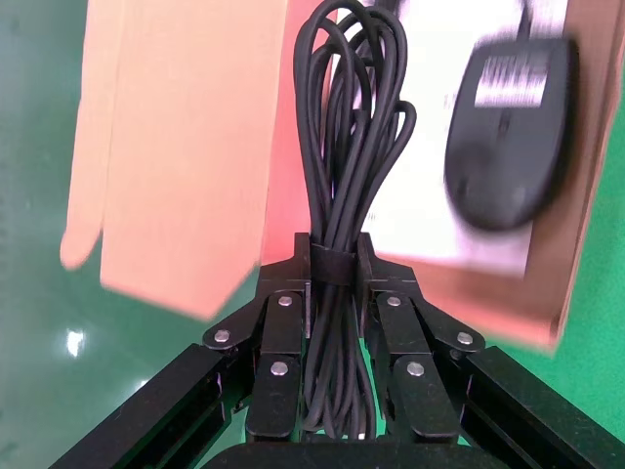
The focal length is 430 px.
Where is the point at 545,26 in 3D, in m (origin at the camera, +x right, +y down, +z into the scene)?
(0.118, -0.105, 0.215)

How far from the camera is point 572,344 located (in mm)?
219

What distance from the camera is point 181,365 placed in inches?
3.82

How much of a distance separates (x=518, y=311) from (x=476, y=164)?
0.082m

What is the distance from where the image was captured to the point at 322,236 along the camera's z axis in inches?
6.30

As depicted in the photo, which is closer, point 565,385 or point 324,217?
point 324,217

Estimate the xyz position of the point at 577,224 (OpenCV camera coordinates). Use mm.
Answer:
(133, -5, 212)

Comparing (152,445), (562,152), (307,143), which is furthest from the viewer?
(562,152)

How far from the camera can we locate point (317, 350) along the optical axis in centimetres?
15.5

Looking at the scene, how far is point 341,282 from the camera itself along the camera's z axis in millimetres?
156

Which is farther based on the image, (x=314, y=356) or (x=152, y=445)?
(x=314, y=356)

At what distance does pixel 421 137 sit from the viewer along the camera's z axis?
0.816 feet

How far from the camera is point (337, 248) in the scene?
0.156 meters

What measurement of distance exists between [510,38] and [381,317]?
183mm

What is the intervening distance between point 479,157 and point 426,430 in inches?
7.28

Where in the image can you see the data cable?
[347, 166]

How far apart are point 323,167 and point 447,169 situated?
0.368ft

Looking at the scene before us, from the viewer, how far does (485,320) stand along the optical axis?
0.764 ft
